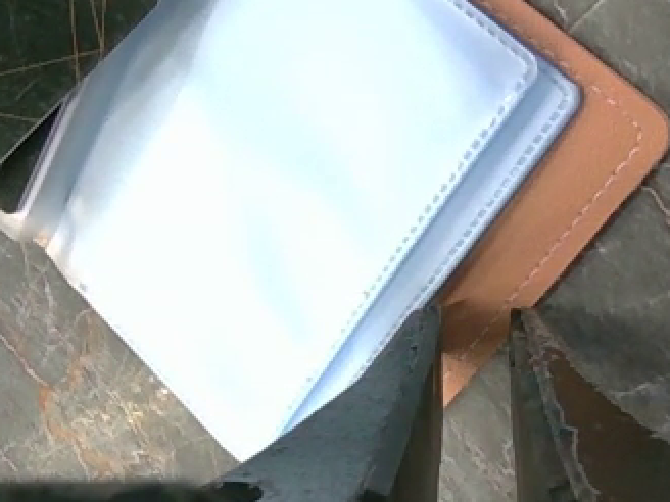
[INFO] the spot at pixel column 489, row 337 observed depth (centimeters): 15.3
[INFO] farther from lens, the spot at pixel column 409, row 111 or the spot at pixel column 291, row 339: spot at pixel column 291, row 339
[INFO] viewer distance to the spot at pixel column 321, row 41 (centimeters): 14.5
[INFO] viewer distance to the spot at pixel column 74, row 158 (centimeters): 17.7
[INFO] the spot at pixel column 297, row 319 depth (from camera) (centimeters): 16.5
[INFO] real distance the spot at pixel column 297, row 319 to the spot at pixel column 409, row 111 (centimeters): 4.6
